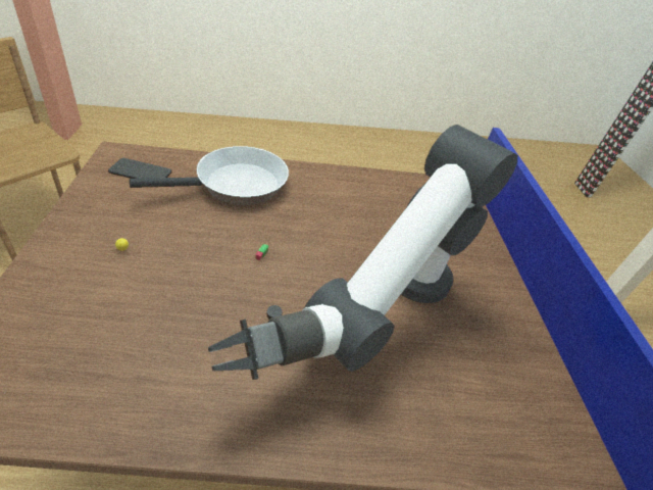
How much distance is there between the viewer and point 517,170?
42.31 inches

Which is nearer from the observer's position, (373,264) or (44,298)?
(373,264)

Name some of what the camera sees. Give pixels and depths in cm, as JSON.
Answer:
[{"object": "phone", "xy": [138, 169], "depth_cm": 110.0}, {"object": "pan", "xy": [232, 176], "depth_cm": 114.7}]

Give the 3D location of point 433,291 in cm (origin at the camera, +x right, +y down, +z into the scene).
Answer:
(21.6, 9.5, 89.0)

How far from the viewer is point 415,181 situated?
1264mm

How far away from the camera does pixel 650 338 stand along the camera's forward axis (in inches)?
84.92

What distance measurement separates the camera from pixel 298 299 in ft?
2.833

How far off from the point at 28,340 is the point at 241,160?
2.294 ft

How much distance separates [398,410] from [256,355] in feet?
0.916

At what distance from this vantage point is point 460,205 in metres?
0.724

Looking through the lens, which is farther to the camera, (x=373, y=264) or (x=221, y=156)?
(x=221, y=156)

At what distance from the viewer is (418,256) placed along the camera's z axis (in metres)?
0.700

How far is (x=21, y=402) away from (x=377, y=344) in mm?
563

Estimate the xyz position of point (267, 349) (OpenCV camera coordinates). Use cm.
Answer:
(-8.4, 14.9, 60.1)

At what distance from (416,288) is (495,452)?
0.318 meters

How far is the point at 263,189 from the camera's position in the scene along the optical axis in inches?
44.17

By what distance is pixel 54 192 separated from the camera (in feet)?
7.550

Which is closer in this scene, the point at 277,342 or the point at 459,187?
the point at 277,342
